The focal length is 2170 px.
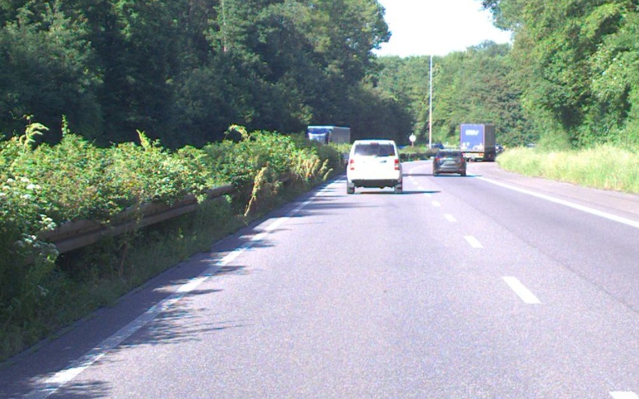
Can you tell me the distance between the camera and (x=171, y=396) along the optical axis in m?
12.9

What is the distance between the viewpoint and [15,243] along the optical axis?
17.1m

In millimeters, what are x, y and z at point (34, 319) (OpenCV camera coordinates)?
(-2205, 920, 16947)

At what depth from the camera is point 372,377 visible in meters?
14.0

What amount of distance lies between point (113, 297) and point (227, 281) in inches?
127

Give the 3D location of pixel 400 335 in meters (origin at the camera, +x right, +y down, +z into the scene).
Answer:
(0.64, 1.07, 17.16)

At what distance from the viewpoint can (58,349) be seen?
1593 cm

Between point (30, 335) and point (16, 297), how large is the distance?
0.93 metres

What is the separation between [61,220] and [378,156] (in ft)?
173

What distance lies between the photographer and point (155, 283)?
2338cm

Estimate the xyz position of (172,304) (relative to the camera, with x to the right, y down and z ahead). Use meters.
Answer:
(-1.35, 0.97, 20.12)

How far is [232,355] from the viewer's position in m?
15.4

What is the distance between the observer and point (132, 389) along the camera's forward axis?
43.9 ft

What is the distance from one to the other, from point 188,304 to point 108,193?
2383mm

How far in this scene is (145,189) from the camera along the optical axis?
25129mm

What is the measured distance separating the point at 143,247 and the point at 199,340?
7948 mm

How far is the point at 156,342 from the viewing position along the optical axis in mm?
16417

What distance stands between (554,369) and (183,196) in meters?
15.9
